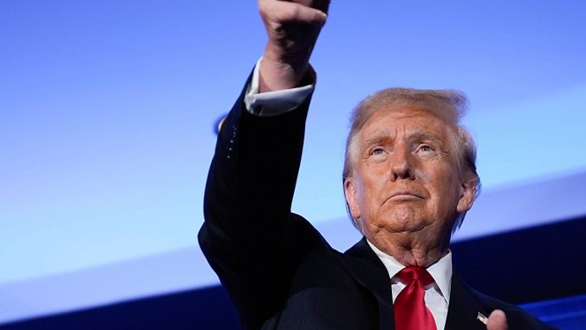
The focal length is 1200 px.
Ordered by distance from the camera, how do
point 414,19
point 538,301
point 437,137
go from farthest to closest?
point 538,301 → point 414,19 → point 437,137

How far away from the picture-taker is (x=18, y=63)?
3789 mm

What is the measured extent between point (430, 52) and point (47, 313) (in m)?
2.03

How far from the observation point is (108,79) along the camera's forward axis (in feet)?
12.5

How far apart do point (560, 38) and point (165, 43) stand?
118 centimetres

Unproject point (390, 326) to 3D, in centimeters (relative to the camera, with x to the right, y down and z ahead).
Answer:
(13, 22, 160)

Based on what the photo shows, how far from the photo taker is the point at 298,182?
4.20 metres

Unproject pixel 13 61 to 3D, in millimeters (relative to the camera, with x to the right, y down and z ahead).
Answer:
(-869, -322, 3783)

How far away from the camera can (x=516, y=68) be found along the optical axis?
355 centimetres

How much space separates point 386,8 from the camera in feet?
11.3

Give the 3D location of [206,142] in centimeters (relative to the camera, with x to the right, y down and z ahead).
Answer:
(-29, -8, 406)

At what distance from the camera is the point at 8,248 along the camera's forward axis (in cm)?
459

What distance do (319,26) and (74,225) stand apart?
3185 mm

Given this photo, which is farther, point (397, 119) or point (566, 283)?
point (566, 283)

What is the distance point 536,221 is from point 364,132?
208cm

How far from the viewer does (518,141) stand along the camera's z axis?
3760 mm

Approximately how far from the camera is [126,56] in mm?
3714

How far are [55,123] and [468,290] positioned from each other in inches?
97.3

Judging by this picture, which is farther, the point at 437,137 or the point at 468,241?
the point at 468,241

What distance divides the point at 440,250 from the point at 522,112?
6.36 feet

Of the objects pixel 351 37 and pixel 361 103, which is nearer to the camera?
pixel 361 103

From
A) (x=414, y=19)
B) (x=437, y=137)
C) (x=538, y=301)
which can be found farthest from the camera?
(x=538, y=301)

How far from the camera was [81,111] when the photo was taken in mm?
3929
